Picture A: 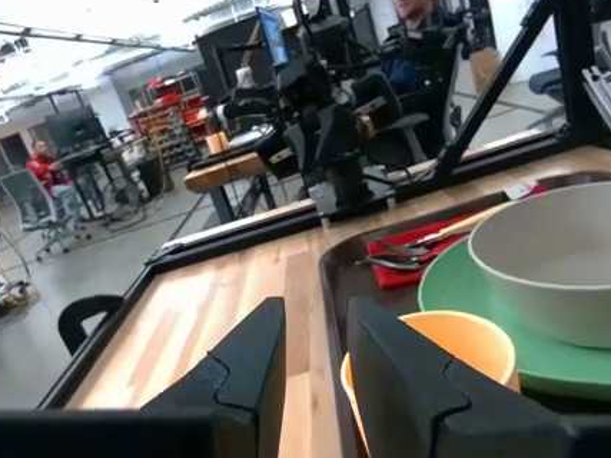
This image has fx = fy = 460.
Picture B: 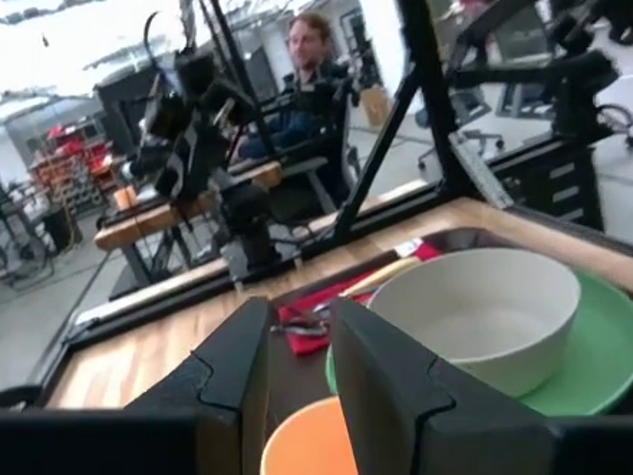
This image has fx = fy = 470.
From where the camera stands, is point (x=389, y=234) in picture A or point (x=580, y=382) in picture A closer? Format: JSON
{"result": "point (x=580, y=382) in picture A"}
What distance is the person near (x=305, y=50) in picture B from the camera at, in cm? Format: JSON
{"result_cm": 200.8}
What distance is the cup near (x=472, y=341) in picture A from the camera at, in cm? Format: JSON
{"result_cm": 26.0}
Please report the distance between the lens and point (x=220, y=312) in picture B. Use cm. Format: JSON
{"result_cm": 72.8}
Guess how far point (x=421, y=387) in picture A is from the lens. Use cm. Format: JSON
{"result_cm": 6.7}
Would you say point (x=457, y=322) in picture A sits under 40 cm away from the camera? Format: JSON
{"result": true}
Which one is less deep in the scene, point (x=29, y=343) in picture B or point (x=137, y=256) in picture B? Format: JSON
{"result": "point (x=137, y=256) in picture B"}
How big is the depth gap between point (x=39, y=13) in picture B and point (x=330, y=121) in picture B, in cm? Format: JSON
{"result_cm": 198.2}
